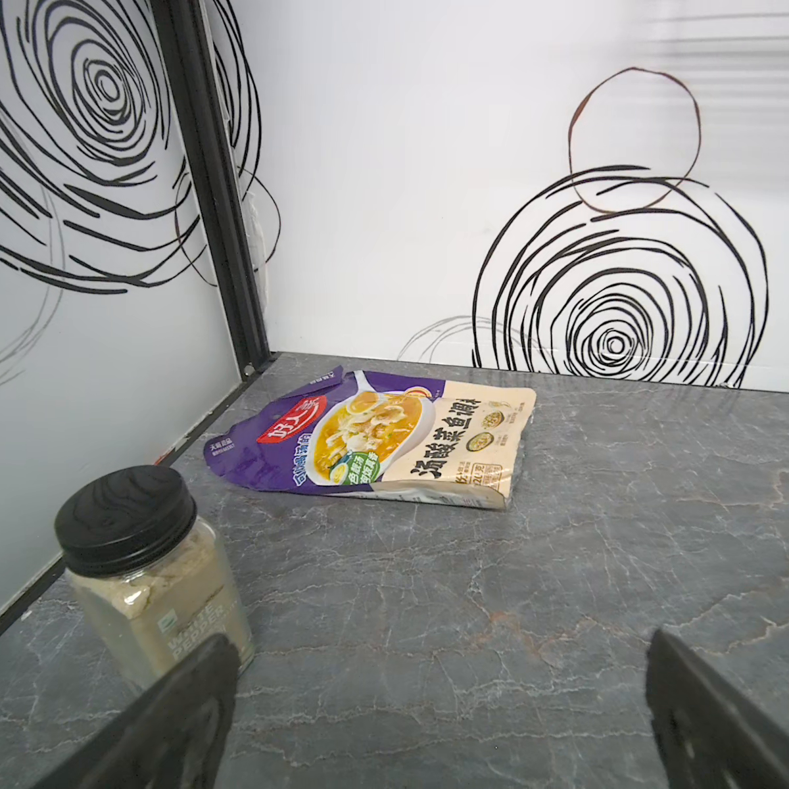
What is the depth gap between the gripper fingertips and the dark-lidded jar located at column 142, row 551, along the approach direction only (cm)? Approx. 5 cm
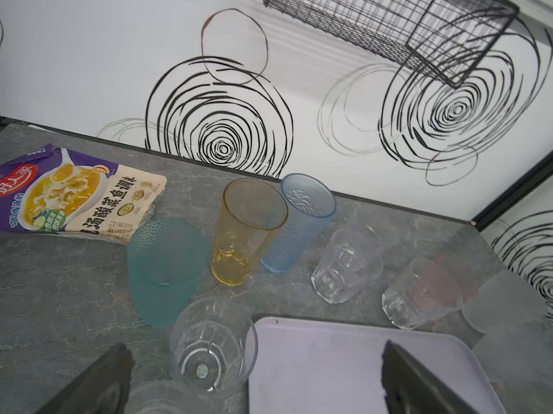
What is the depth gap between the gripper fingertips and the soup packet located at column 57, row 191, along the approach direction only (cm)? Approx. 29 cm
